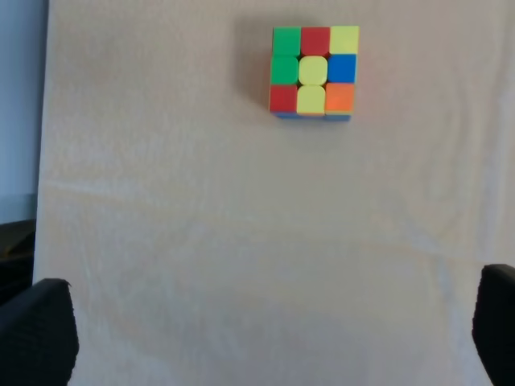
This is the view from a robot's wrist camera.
Q: What distance is the cube seen at (314, 63) from the robot's fingertips (centimetres)?
A: approx. 23.2 cm
